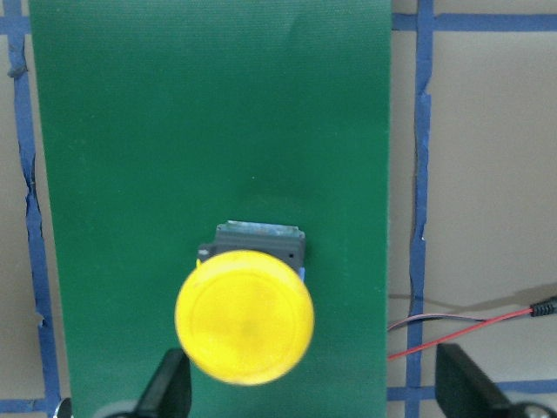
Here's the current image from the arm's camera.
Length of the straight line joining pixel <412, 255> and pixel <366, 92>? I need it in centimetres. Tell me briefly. 12.5 cm
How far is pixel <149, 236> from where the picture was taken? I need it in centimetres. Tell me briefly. Approximately 17.7 cm.
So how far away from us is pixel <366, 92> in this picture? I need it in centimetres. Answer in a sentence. It's roughly 17.2 cm from the lens.
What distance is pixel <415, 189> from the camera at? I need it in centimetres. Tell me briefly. Approximately 25.1 cm.
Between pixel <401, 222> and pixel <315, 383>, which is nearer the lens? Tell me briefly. Pixel <315, 383>, I think.
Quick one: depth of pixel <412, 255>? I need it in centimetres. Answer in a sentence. The camera is 25.7 cm from pixel <412, 255>.
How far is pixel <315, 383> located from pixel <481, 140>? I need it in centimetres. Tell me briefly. 17.3 cm
